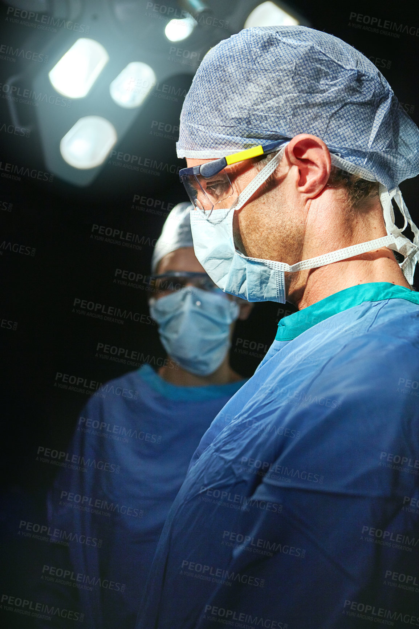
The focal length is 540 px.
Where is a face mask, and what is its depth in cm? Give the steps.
Pixel: (195, 327)
Opposite edges: (177, 291), (215, 369)
Apparent span = √((215 − 177)² + (369 − 291)²) = 87 px
True span ≈ 14.7 cm
Distance = focal length × true span ÷ apparent span = 540 × 14.7 ÷ 87 = 91.2 cm
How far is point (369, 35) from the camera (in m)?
0.75
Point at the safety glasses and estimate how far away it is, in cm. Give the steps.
Pixel: (216, 179)
Opposite edges: (188, 197), (283, 140)
Apparent span = √((283 − 188)² + (197 − 140)²) = 111 px
True span ≈ 10.2 cm
Distance = focal length × true span ÷ apparent span = 540 × 10.2 ÷ 111 = 49.6 cm
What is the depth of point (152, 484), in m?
0.81
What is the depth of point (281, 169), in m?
0.48
